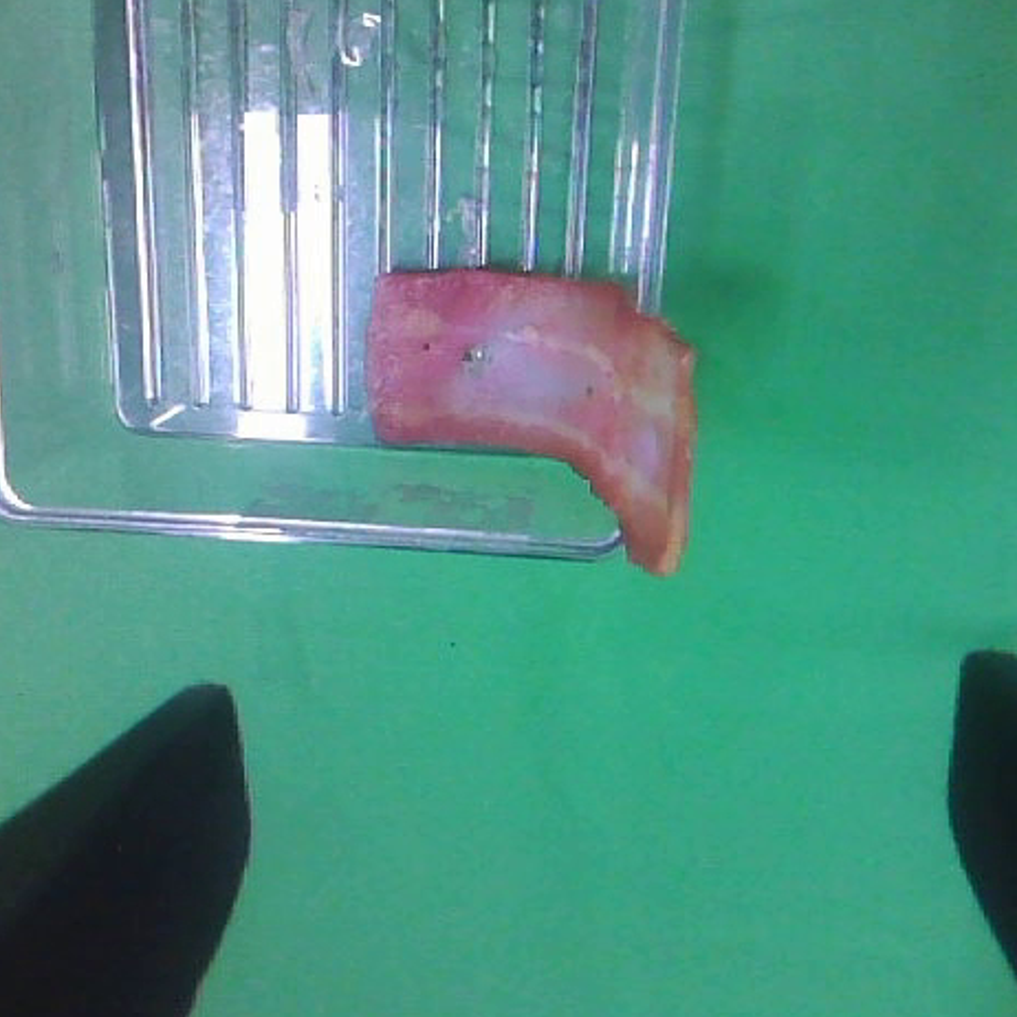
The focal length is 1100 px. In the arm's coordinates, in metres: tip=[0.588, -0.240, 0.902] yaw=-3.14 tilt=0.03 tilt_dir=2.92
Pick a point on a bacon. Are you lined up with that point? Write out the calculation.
Bacon: pixel (531, 364)
Spot straight below the gripper: (547, 370)
Gap right in the picture ~ -0.003 m
Gap up in the picture ~ 0.001 m
Picture right, in the arm's axes = (cos(yaw), sin(yaw)) = (cos(-3.14), sin(-3.14)) = (-1.000, -0.002)
Picture up, in the arm's axes = (-sin(yaw), cos(yaw)) = (0.002, -1.000)
Move = gap right * picture right + gap up * picture up = -0.003 * (-1.000, -0.002) + 0.001 * (0.002, -1.000) = (0.003, -0.001) m
Target = tip + move = (0.588, -0.240) + (0.003, -0.001) = (0.591, -0.241) m
Length of the move = sqrt(0.003**2 + (-0.001)**2) = 0.003 m
Lined up (within 0.02 m)? 0.003 < 0.02, so yes
